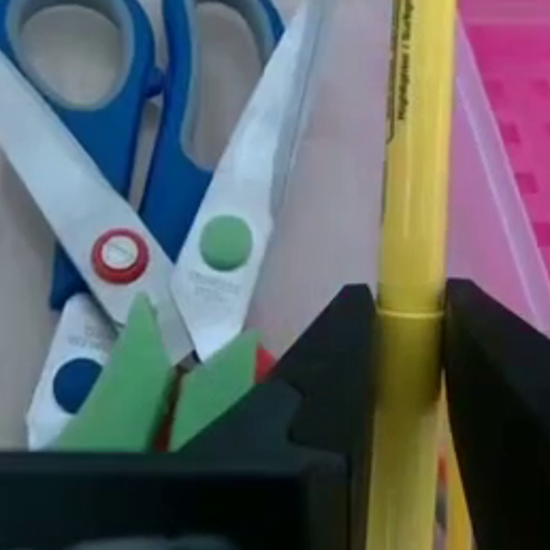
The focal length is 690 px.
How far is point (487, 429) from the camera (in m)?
0.078
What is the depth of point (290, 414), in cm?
6.4
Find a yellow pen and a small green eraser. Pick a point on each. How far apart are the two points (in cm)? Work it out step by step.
Yellow pen: pixel (401, 519), depth ≈ 10.0 cm
Small green eraser: pixel (116, 421), depth ≈ 11.6 cm
Difference across the image ≈ 4.8 cm
Depth difference = 11.6 - 10.0 = 1.6 cm
Straight-line distance = √(difference across the image² + depth difference²) = √(4.8² + 1.6²) = 5.1 cm
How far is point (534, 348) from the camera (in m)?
0.080
